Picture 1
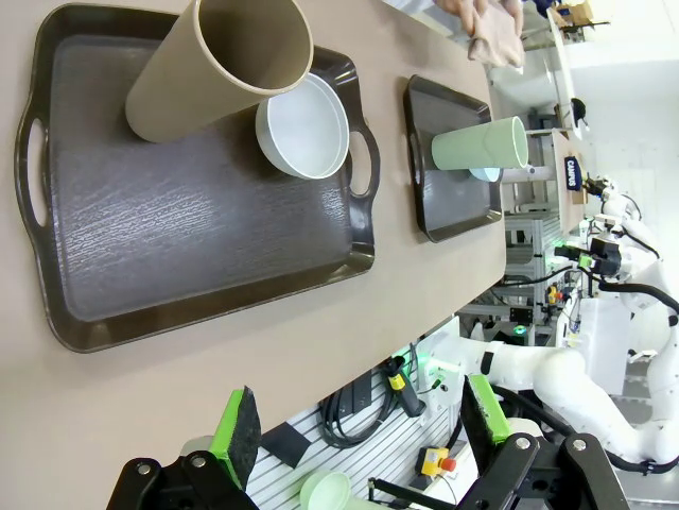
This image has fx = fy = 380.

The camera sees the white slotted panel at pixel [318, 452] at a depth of 675 millimeters.
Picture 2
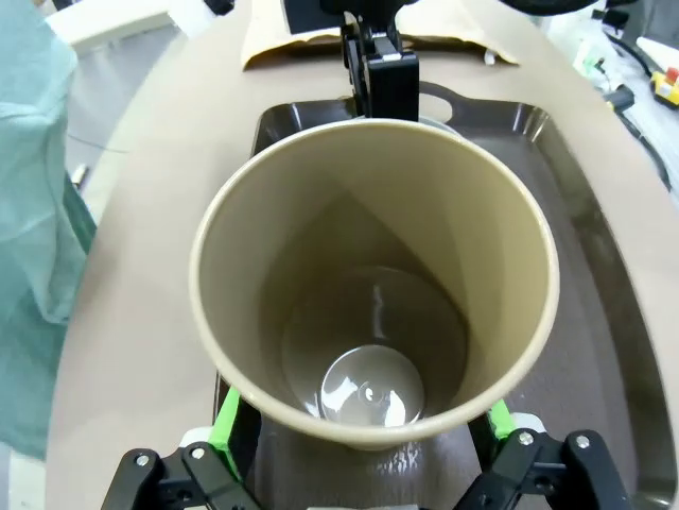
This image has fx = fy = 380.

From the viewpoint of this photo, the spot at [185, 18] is 172 millimeters away.
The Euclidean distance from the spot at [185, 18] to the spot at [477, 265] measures 196 millimeters.
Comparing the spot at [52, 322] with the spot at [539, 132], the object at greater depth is the spot at [539, 132].
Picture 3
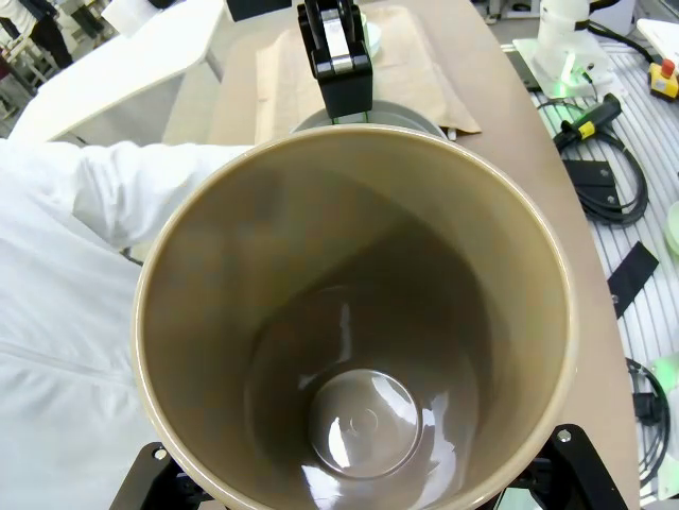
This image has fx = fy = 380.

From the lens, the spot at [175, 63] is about 937 millimeters away.
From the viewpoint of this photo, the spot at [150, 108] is 2151 millimeters away.
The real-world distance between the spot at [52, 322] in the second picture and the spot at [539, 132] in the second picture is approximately 476 millimeters.
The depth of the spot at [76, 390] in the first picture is 257 millimeters.
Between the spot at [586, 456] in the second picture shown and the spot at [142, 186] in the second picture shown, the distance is 383 millimeters.
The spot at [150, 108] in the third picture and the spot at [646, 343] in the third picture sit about 2655 millimeters from each other.
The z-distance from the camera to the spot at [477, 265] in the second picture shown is 120 millimeters.
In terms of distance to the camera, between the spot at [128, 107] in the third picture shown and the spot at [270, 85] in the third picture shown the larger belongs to the spot at [128, 107] in the third picture shown.
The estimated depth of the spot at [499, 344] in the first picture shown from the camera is 881 millimeters.
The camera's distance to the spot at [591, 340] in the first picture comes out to 2060 millimeters.
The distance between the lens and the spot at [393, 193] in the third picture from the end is 582 millimeters.
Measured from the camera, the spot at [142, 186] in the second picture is 335 millimeters away.
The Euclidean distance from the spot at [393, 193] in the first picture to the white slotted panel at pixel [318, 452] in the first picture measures 492 millimeters.
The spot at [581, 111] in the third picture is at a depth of 692 millimeters.
